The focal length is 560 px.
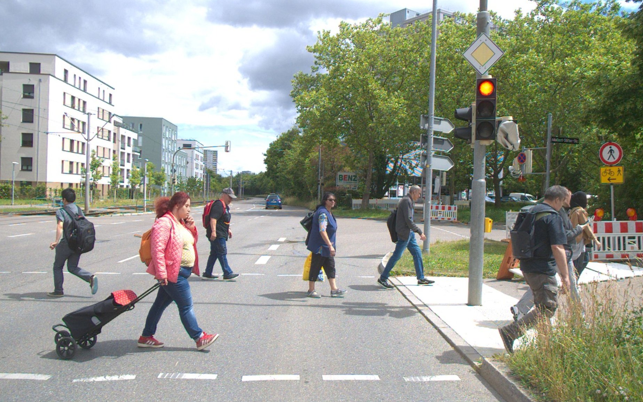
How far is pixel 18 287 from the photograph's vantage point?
30.2 ft

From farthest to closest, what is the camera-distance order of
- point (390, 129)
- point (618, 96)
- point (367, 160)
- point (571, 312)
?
point (367, 160) > point (390, 129) > point (618, 96) > point (571, 312)

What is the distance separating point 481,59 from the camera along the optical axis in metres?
7.82

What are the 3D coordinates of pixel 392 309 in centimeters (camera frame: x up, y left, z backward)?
(-145, -100, -789)

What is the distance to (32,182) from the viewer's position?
2761 inches

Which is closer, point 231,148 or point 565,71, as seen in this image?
point 565,71

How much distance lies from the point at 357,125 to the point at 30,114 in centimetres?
4643

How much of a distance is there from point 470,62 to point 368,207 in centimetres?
3879

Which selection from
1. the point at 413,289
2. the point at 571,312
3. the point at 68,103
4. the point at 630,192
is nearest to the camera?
the point at 571,312

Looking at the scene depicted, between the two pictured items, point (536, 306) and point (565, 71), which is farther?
point (565, 71)

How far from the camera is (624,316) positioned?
4.52 m

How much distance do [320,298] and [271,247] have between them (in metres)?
7.83

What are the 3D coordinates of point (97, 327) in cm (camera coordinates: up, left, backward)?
(-113, 209, -527)

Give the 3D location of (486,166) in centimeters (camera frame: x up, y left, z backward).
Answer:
(318, -1608, -5464)

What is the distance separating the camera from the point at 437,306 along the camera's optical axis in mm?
7785

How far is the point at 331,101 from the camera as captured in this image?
145 feet

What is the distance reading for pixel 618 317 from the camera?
4.42 metres

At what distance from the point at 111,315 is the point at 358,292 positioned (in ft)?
15.6

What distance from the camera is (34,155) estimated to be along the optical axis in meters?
70.1

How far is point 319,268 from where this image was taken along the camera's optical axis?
28.5ft

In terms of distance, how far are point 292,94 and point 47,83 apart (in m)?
41.3

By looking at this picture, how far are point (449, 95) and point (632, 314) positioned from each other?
42.3 m

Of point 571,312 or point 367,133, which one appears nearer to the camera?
point 571,312
